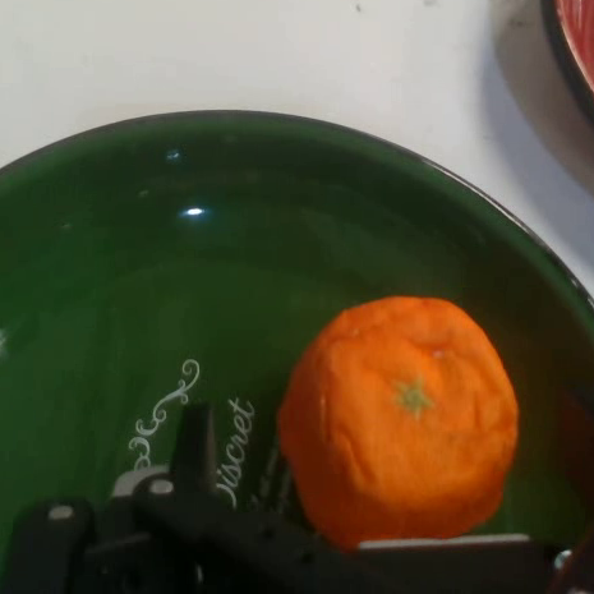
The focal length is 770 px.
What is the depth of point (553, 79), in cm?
29.9
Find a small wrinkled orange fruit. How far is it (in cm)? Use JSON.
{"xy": [399, 414], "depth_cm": 18.2}
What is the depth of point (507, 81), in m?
0.298
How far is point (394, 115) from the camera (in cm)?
28.7
